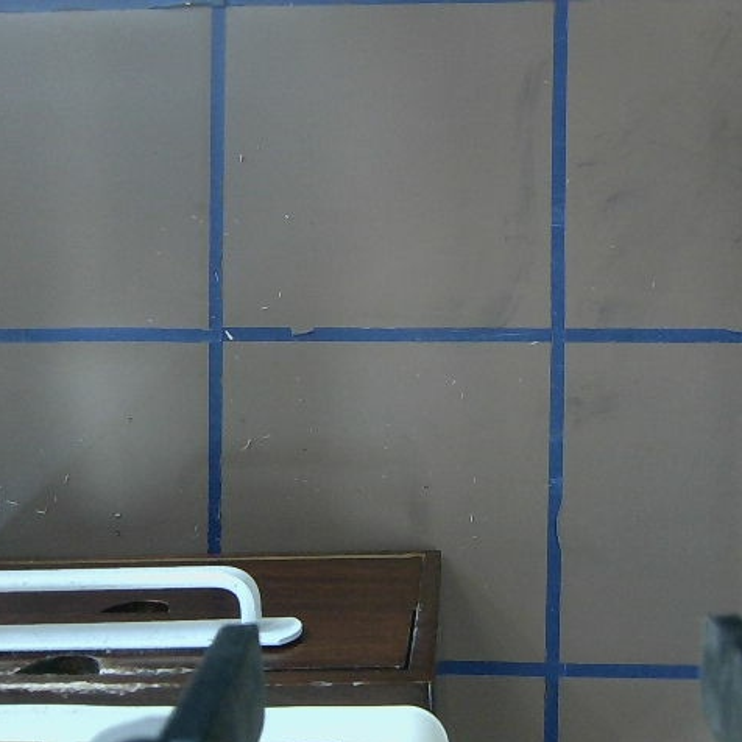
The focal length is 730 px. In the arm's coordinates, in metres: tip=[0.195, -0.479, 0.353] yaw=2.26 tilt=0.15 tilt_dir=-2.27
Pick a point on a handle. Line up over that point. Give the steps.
Handle: at (119, 635)
Where the gripper would land: (459, 478)
Error right in the image ≈ -0.186 m
Error up in the image ≈ -0.066 m
Image right, in the arm's axes = (cos(yaw), sin(yaw)) = (cos(2.26), sin(2.26)) = (-0.636, 0.772)
Image up, in the arm's axes = (-sin(yaw), cos(yaw)) = (-0.772, -0.636)
Move = error right × image right + error up × image up = -0.186 × (-0.636, 0.772) + (-0.066) × (-0.772, -0.636) = (0.169, -0.102) m
New position = tip + move = (0.195, -0.479) + (0.169, -0.102) = (0.364, -0.581) m
Length of the move = √(0.169² + (-0.102)²) = 0.197 m
Lined up already (within 0.02 m)? 0.197 ≥ 0.02, so no
